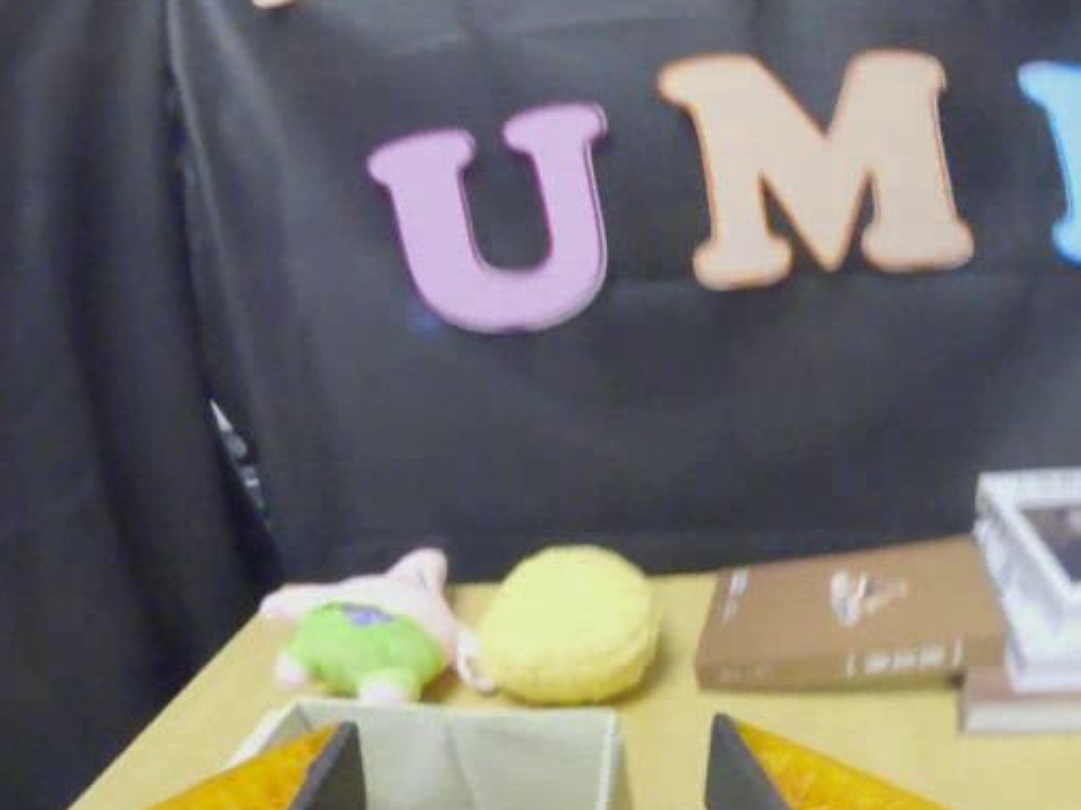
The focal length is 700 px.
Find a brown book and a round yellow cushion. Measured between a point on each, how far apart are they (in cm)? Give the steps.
Brown book: at (879, 617), depth ≈ 53.1 cm
Round yellow cushion: at (569, 632), depth ≈ 55.4 cm
Gap in the image plane ≈ 26.4 cm
Depth gap = 55.4 - 53.1 = 2.3 cm
Straight-line distance = √(gap in the image plane² + depth gap²) = √(26.4² + 2.3²) = 26.5 cm
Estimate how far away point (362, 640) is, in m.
0.577
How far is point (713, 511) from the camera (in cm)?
87.1
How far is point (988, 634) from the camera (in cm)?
45.7
